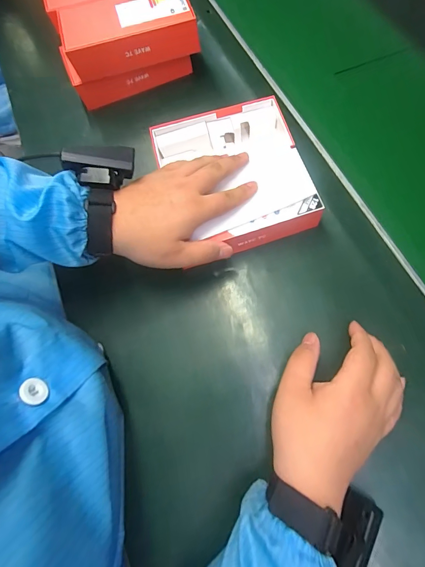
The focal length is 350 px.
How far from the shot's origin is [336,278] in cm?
42.3

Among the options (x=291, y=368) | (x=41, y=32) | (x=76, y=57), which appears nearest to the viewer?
(x=291, y=368)

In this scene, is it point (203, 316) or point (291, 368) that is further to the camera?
point (203, 316)

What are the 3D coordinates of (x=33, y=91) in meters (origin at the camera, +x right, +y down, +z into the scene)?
(-0.299, -0.326, 0.552)

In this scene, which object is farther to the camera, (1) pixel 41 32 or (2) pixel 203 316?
(1) pixel 41 32

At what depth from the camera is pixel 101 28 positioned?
1.541 ft

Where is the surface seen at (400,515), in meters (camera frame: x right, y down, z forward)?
(0.182, 0.210, 0.373)

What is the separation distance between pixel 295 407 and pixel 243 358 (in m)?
0.09

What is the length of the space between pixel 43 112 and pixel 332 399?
0.57 metres

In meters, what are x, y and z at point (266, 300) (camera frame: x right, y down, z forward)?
(0.068, 0.013, 0.430)

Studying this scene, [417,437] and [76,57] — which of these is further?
[76,57]

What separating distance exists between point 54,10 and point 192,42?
0.20 meters

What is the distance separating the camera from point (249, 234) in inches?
15.57

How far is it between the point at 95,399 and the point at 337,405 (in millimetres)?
204

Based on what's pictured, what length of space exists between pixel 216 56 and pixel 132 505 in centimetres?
60.9

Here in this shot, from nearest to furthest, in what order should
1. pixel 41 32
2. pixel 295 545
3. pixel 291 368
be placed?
pixel 295 545 → pixel 291 368 → pixel 41 32

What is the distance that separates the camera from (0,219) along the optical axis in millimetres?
320

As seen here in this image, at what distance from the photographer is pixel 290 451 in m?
0.33

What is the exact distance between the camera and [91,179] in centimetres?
33.6

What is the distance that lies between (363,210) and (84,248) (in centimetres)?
34.9

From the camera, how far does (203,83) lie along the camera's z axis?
540mm

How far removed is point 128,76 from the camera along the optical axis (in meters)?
0.48

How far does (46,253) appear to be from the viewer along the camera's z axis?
335mm
